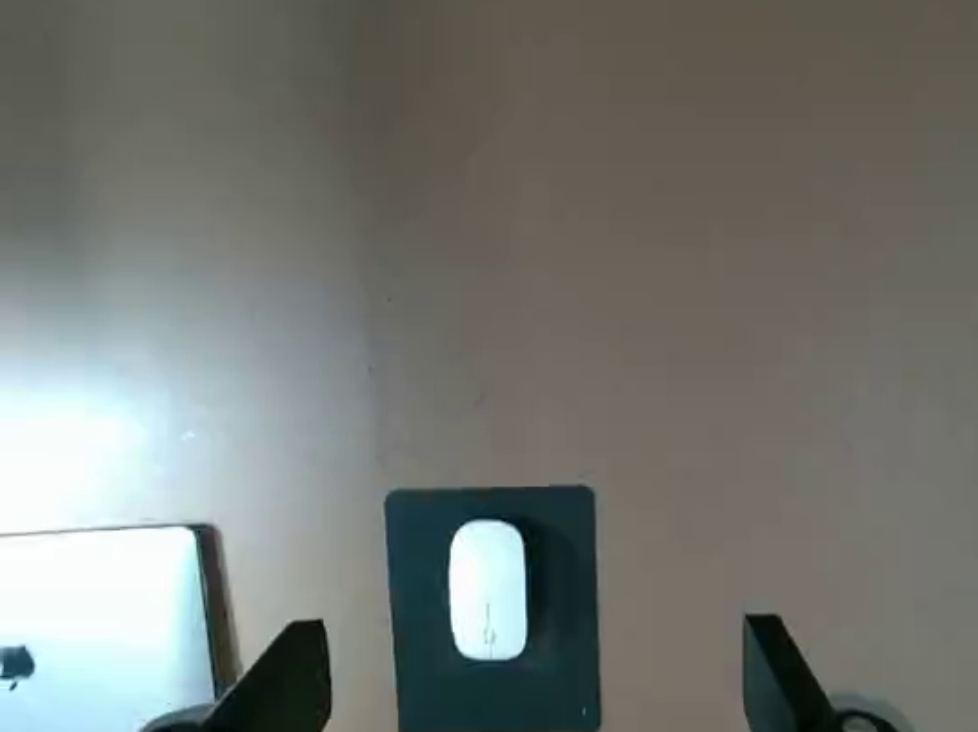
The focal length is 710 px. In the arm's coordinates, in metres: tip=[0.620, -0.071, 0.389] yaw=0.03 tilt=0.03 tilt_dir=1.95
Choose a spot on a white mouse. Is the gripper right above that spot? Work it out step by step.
White mouse: pixel (488, 551)
Where the gripper would land: (575, 400)
Offset right in the image ≈ -0.065 m
Offset up in the image ≈ -0.109 m
Image right, in the arm's axes = (cos(yaw), sin(yaw)) = (cos(0.03), sin(0.03)) = (1.000, 0.030)
Image up, in the arm's axes = (-sin(yaw), cos(yaw)) = (-0.030, 1.000)
Move = offset right · image right + offset up · image up = -0.065 · (1.000, 0.030) + (-0.109) · (-0.030, 1.000) = (-0.062, -0.111) m
Goal = tip + move = (0.620, -0.071) + (-0.062, -0.111) = (0.558, -0.182) m
Length of the move = √((-0.062)² + (-0.111)²) = 0.127 m
Lined up (within 0.02 m)? 0.127 ≥ 0.02, so no
